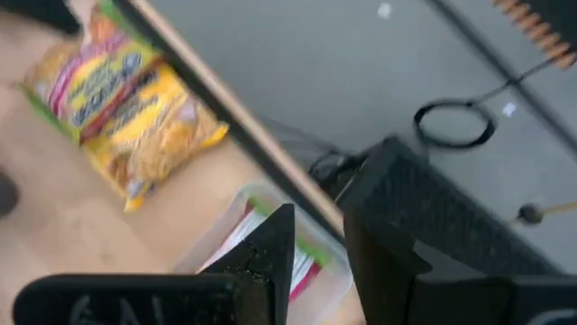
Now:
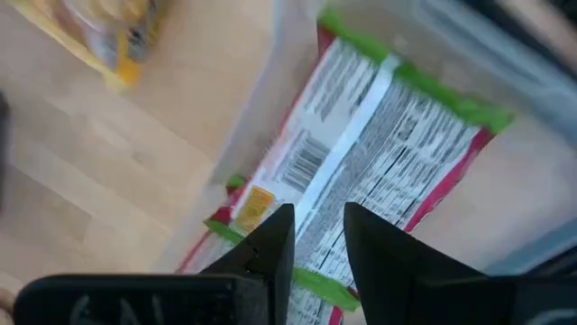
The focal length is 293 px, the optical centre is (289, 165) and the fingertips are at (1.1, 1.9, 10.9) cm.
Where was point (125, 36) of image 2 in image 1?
[149, 185]
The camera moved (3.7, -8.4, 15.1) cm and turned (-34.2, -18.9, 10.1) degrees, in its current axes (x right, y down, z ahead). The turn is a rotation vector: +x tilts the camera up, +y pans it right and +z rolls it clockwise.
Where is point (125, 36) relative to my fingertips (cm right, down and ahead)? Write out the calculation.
In image 1: (149, 185)
Lens distortion: small
Corrected for the turn = (149, 185) rotated by (34.2, 18.9, -10.1) degrees = (237, 19)
Parallax in x = 237 - 125 = 112 px
Pixels from centre = 237 - 289 = -52 px
Depth = (focal length · move right - pixels from centre · move ahead) / parallax = (293 · 3.7 - (-52) · 15.1) / 112 = (1084.1 - (-785.2)) / 112 = 1869.3 / 112 = 16.7 cm
Right of the camera = (x - centre x) · depth / focal length = (125 - 289) · 16.7 / 293 = -9.3 cm
Down from the camera = (y - centre y) · depth / focal length = (36 - 165) · 16.7 / 293 = -7.4 cm
Offset = (right, down, depth) - fingertips = (-9.3, -7.4, 16.7) - (1.1, 1.9, 10.9) = (-10.4, -9.3, 5.8) cm
Between the fingers? no
